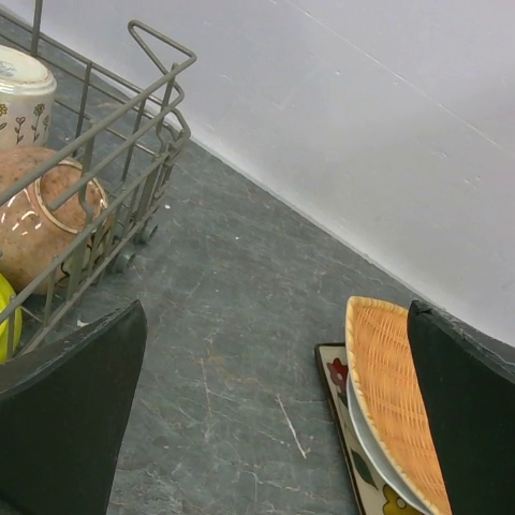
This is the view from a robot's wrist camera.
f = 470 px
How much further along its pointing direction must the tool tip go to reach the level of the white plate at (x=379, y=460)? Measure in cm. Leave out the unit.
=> 4.4
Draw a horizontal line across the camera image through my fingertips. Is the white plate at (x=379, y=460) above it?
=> nope
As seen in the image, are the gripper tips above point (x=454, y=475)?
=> yep
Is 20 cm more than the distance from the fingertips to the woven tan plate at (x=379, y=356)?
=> nope
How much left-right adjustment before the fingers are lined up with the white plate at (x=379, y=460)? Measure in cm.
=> 9.2 to the right
